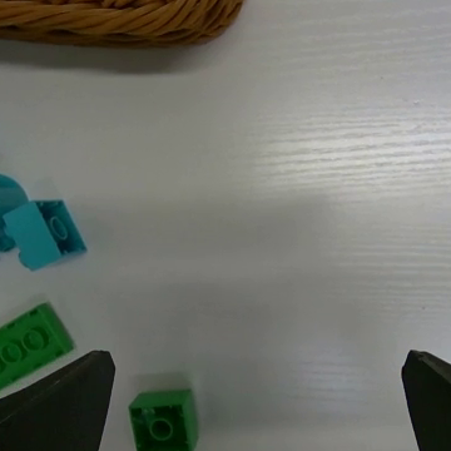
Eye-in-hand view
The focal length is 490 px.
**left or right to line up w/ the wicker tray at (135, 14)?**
Confirmed: left.

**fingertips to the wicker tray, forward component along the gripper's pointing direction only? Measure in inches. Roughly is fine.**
5 in or so.

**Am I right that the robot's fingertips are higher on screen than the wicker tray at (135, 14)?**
No.

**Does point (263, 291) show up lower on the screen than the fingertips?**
No.

